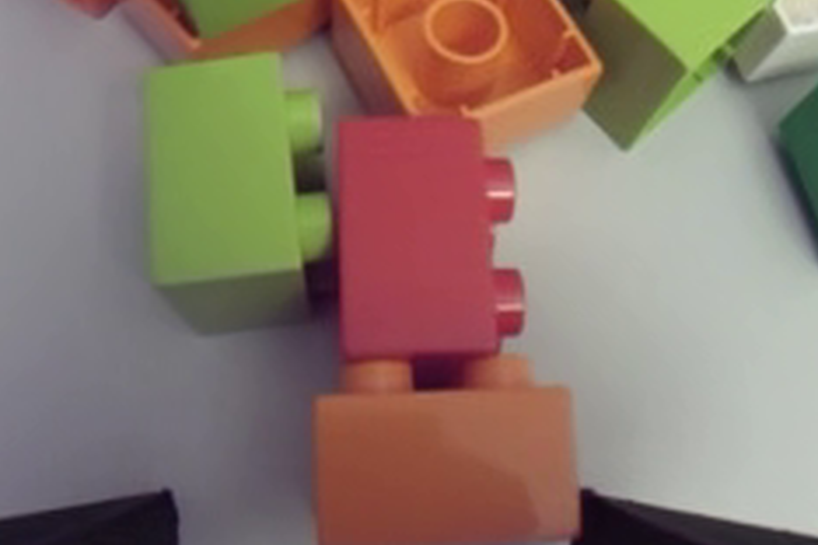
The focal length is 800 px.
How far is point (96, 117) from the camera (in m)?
0.135
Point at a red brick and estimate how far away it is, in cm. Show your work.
Position in the image: (417, 239)
Opposite edges: (417, 117), (430, 358)
Size in the image = sqrt((430 - 417)^2 + (358 - 117)^2) = 241 px
Actual size: about 3.2 cm
Depth = focal length * actual size / size in the image = 800 * 3.2 / 241 = 10.6 cm
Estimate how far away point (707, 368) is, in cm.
12.9
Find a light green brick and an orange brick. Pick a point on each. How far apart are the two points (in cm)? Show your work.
Light green brick: at (225, 190), depth: about 9.9 cm
Orange brick: at (449, 459), depth: about 9.3 cm
Offset across the image: about 4.3 cm
Depth offset = 9.9 - 9.3 = 0.6 cm
Total distance = sqrt(offset across the image^2 + depth offset^2) = sqrt(4.3^2 + 0.6^2) = 4.3 cm
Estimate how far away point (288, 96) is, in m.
0.105
